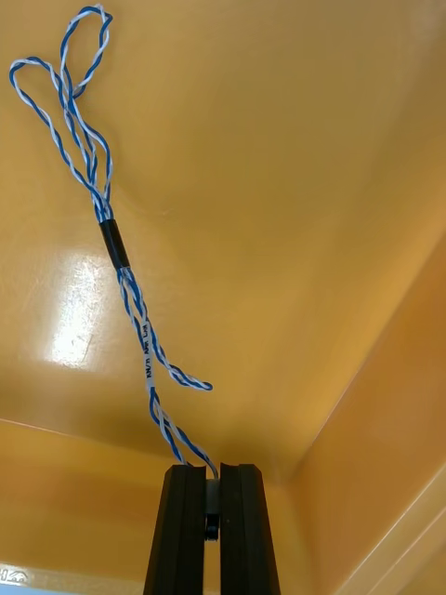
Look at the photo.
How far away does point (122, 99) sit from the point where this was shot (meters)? 0.139
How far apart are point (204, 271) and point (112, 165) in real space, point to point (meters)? 0.059
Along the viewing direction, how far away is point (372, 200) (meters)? 0.160
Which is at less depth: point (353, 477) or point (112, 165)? point (112, 165)
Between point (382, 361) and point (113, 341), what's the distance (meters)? 0.135
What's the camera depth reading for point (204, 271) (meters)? 0.169
